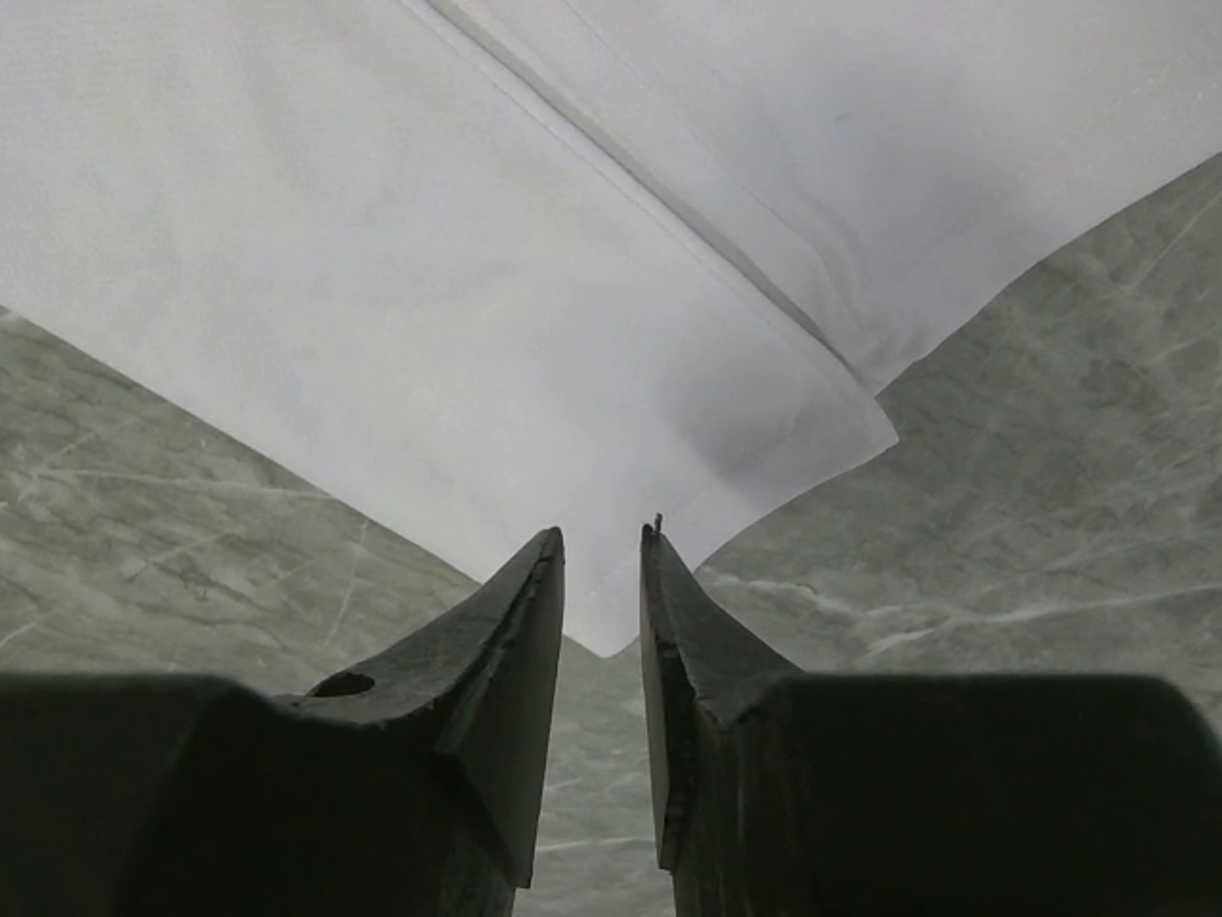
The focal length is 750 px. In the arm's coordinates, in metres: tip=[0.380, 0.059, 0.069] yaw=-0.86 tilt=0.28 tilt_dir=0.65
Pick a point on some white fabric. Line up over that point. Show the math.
White fabric: pixel (294, 211)
Going straight down, the gripper lands at: (604, 405)
Gap right in the picture ≈ -0.067 m
Gap up in the picture ≈ 0.051 m
Picture right, in the arm's axes = (cos(yaw), sin(yaw)) = (cos(-0.86), sin(-0.86)) = (0.652, -0.758)
Picture up, in the arm's axes = (-sin(yaw), cos(yaw)) = (0.758, 0.652)
Move = gap right × picture right + gap up × picture up = -0.067 × (0.652, -0.758) + 0.051 × (0.758, 0.652) = (-0.005, 0.084) m
Target = tip + move = (0.380, 0.059) + (-0.005, 0.084) = (0.375, 0.143) m
Distance to move = √((-0.005)² + 0.084²) = 0.084 m
Lined up before moving (within 0.02 m)? 0.084 ≥ 0.02, so no
